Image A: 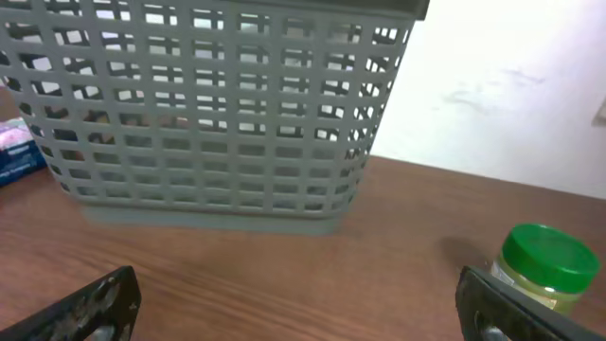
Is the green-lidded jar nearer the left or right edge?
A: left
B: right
B
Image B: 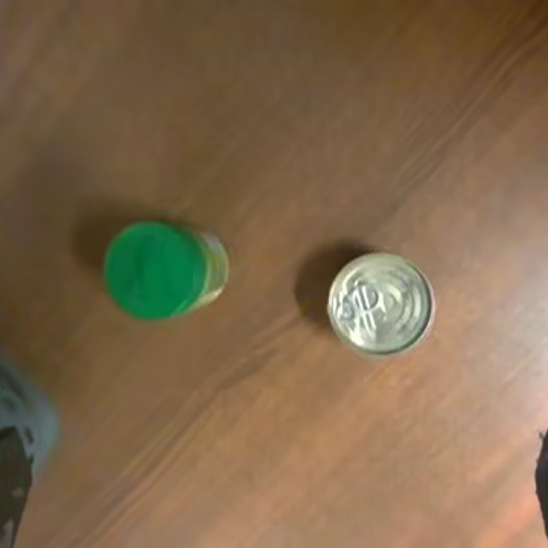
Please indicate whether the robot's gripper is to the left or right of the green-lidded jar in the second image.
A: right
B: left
A
